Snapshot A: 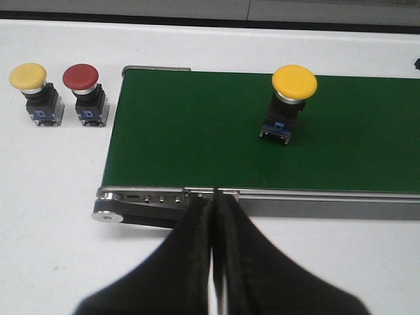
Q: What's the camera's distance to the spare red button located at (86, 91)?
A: 36.3 centimetres.
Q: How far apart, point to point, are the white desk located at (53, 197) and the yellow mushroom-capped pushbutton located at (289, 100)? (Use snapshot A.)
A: 27.3 centimetres.
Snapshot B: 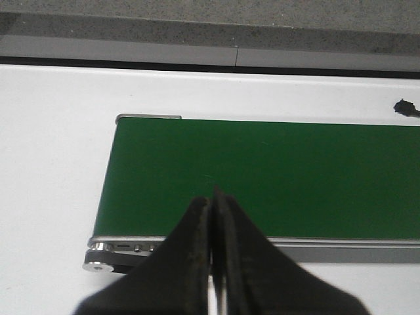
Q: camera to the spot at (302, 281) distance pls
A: 6.1 centimetres.
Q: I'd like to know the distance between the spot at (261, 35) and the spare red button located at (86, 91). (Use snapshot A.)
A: 29.7 centimetres.
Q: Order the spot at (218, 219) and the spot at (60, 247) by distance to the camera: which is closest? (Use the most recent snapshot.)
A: The spot at (218, 219).
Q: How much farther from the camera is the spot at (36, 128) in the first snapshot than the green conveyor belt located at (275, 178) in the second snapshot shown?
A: 5.4 centimetres.
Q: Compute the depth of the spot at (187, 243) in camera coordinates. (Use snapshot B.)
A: 7.9 centimetres.
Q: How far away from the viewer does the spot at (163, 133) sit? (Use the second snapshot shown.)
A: 38.4 centimetres.
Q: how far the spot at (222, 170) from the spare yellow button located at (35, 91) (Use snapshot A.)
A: 22.9 centimetres.
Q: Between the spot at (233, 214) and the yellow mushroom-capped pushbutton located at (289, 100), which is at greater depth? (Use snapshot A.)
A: The yellow mushroom-capped pushbutton located at (289, 100).
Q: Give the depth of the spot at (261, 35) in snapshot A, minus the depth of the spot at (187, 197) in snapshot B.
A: 19.0 centimetres.
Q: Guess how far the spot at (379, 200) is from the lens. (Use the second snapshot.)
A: 34.8 centimetres.
